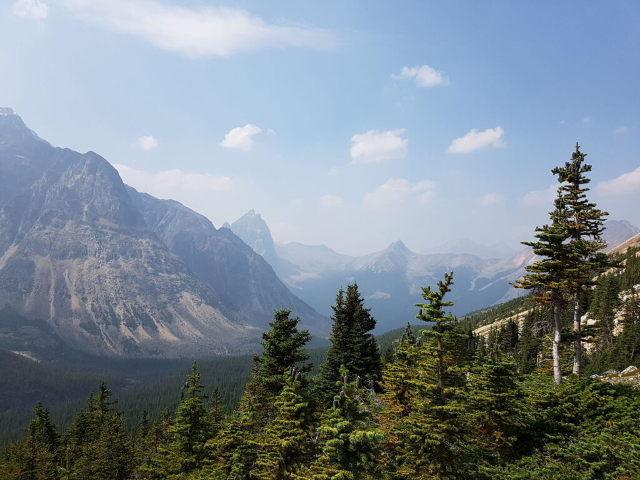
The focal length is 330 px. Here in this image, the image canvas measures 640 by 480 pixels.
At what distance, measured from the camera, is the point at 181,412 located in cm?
2984

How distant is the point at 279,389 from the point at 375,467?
10.1m

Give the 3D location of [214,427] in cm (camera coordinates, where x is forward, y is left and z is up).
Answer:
(3356, 1071, -1899)

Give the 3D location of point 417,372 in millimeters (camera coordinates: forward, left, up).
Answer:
(23719, -6991, -9447)

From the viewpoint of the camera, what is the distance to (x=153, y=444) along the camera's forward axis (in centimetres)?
6322

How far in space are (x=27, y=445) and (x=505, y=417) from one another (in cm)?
6848

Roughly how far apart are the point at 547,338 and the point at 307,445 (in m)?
23.5

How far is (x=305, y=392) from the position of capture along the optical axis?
83.7ft

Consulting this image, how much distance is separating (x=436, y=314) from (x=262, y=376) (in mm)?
16588

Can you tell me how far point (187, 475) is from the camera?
27.7 meters

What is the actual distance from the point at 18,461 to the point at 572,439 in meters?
70.4

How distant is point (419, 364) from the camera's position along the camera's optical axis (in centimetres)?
2258

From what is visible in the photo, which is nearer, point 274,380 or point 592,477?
point 592,477

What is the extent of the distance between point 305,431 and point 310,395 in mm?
2828

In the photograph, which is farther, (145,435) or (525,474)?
(145,435)

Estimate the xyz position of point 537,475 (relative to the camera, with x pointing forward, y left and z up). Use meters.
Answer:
(18.62, -12.19, -13.21)

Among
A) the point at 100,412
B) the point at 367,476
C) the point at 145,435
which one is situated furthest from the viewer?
the point at 145,435

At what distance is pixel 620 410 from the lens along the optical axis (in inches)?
797

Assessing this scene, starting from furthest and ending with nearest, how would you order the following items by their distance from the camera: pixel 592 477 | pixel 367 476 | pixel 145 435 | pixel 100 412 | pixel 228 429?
pixel 145 435 > pixel 100 412 > pixel 228 429 > pixel 367 476 > pixel 592 477

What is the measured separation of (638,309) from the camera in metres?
69.5

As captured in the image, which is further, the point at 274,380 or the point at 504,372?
the point at 274,380

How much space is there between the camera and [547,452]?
20.8m

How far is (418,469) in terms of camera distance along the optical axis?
21.5 meters
